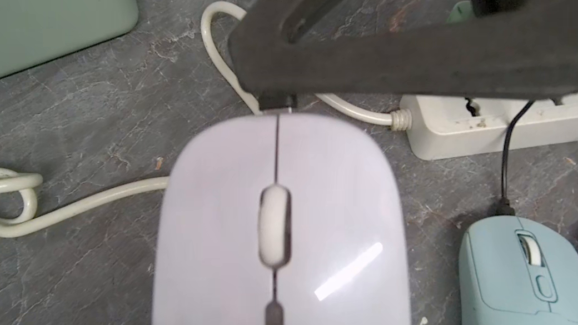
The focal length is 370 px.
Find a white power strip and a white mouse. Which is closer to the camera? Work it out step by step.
White power strip: pixel (457, 126), depth ≈ 21.8 cm
White mouse: pixel (283, 309), depth ≈ 7.7 cm
Compare the depths: 7.7 < 21.8
Answer: white mouse
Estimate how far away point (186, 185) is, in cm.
8.8
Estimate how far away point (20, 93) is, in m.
0.28
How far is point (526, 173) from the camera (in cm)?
23.4
